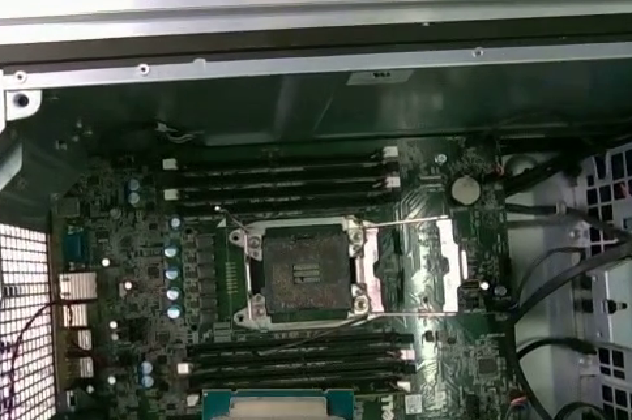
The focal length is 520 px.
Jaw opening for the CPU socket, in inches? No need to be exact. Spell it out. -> Three inches
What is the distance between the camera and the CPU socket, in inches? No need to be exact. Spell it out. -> Fourteen inches
